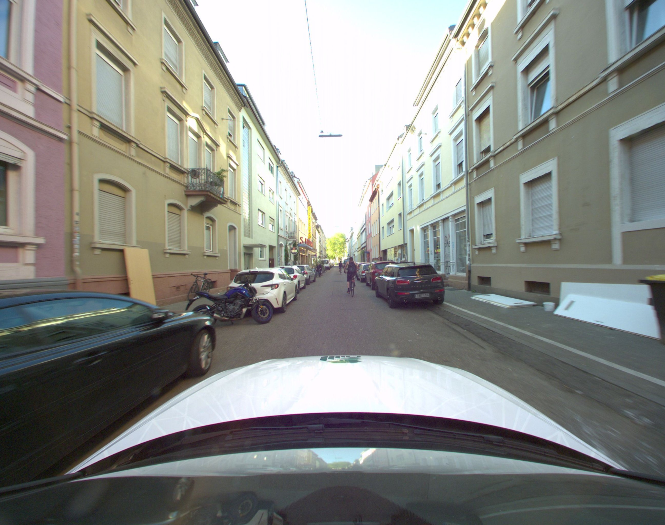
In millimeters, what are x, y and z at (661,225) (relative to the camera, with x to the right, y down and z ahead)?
(5738, -625, 4396)

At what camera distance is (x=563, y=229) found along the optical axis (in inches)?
249

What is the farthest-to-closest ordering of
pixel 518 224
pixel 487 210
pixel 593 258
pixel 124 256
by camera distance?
pixel 487 210, pixel 518 224, pixel 124 256, pixel 593 258

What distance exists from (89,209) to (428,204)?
15303 millimetres

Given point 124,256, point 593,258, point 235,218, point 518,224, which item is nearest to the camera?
point 593,258

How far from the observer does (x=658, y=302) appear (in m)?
3.80

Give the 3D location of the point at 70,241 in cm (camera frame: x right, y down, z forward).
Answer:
(-616, -45, 574)

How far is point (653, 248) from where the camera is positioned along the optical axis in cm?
454

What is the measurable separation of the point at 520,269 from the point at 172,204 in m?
12.4

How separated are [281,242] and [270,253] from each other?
8.32 feet

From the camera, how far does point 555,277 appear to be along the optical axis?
650 cm

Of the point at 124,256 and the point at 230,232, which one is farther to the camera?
the point at 230,232

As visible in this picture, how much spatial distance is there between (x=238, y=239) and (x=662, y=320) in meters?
16.4

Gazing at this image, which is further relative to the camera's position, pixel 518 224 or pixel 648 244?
pixel 518 224

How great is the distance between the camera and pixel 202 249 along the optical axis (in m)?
11.4

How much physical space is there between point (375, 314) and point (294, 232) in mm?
25577

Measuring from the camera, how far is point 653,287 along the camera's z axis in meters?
3.87

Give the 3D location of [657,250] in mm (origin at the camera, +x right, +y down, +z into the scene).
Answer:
(5745, -181, 4460)

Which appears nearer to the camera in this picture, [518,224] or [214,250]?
[518,224]

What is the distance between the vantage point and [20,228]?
4980mm

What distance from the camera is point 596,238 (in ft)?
18.0

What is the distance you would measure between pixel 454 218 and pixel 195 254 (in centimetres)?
1238

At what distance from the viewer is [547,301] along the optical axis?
6.52 m
